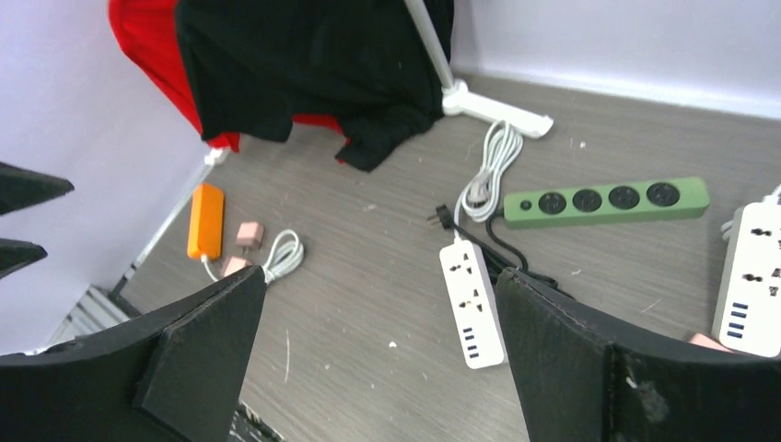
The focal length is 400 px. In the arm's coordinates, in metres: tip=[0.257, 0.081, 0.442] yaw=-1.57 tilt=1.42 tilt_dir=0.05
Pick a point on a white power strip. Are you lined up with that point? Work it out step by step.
White power strip: pixel (464, 271)
Spot straight below the gripper: (490, 405)
Error right in the image ≈ -0.005 m
Error up in the image ≈ 0.155 m
Image right, in the arm's axes = (cos(yaw), sin(yaw)) = (cos(-1.57), sin(-1.57)) = (0.001, -1.000)
Image up, in the arm's axes = (-sin(yaw), cos(yaw)) = (1.000, 0.001)
Move = error right × image right + error up × image up = -0.005 × (0.001, -1.000) + 0.155 × (1.000, 0.001) = (0.155, 0.005) m
Target = tip + move = (0.257, 0.081) + (0.155, 0.005) = (0.412, 0.086) m
Distance to move = √(0.155² + 0.005²) = 0.155 m
Lined up (within 0.02 m)? 0.155 ≥ 0.02, so no
